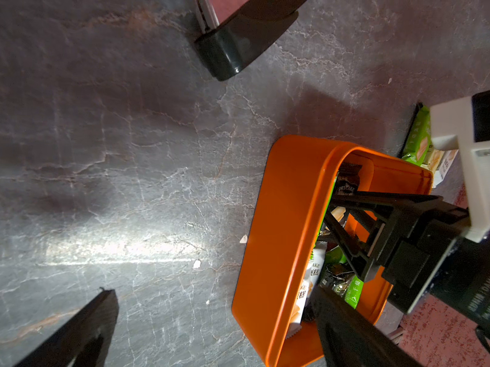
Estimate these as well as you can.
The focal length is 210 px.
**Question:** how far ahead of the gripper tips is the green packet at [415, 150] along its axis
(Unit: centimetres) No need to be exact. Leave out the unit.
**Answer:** 21

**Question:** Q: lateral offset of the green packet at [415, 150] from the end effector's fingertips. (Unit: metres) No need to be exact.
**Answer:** 0.27 right

